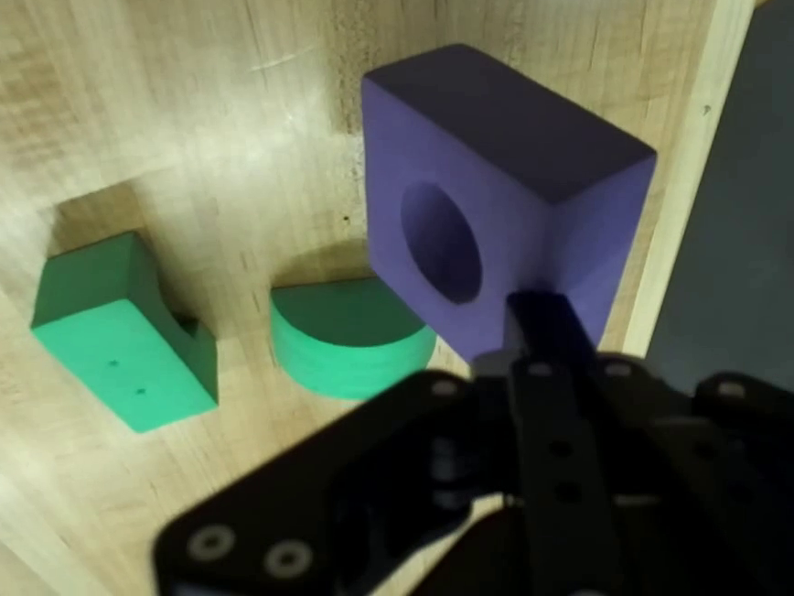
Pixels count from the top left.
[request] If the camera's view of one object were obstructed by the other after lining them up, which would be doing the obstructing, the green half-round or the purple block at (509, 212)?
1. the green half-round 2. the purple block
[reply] 2
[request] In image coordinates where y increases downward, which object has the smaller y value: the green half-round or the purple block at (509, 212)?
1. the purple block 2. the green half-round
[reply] 1
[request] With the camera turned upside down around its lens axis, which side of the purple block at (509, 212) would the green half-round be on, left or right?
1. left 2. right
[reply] 2
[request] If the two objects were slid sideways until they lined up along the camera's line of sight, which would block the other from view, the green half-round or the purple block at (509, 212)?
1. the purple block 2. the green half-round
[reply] 1
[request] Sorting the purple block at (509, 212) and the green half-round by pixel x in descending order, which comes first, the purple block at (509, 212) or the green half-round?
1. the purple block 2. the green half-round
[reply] 1
